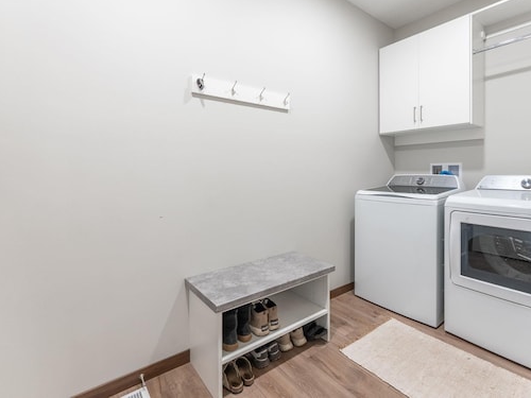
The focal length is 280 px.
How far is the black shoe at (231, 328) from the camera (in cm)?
145.3
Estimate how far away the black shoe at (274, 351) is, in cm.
163.5
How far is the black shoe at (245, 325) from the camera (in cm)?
153.8
